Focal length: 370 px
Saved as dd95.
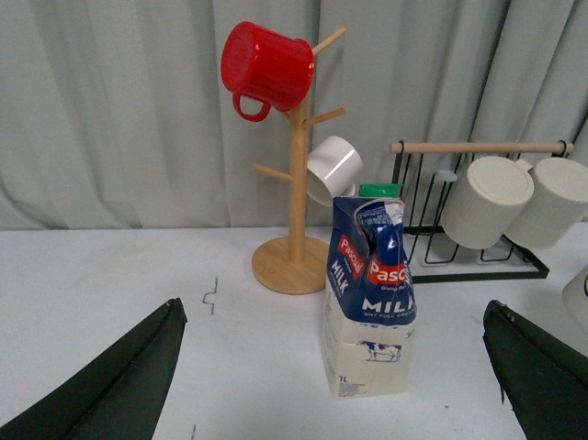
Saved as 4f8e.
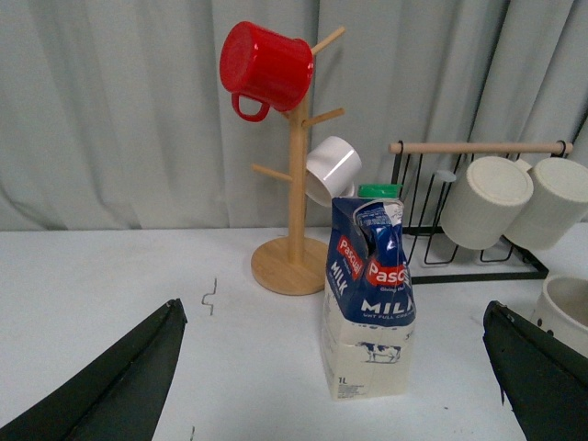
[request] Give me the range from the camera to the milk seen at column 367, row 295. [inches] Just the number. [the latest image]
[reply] 10.9
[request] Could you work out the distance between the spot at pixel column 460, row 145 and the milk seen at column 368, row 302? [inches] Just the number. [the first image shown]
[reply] 11.8
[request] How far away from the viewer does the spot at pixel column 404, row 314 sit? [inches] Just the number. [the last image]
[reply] 11.2
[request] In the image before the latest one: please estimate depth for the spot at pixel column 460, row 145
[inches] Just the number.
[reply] 18.7
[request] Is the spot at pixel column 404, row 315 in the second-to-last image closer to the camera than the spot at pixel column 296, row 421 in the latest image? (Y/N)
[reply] Y
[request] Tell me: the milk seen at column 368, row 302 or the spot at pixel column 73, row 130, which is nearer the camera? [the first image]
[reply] milk seen at column 368, row 302
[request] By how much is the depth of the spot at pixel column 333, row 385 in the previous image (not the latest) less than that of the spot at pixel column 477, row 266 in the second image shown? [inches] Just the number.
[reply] 7.5
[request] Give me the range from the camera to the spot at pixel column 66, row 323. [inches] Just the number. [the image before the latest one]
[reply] 17.1
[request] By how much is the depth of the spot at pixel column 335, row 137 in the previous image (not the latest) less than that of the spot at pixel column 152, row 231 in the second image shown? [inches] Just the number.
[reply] 5.2
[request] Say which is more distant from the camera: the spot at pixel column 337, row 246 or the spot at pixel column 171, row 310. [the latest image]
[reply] spot at pixel column 337, row 246
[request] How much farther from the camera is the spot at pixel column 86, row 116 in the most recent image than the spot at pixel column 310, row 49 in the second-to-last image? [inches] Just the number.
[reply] 4.9
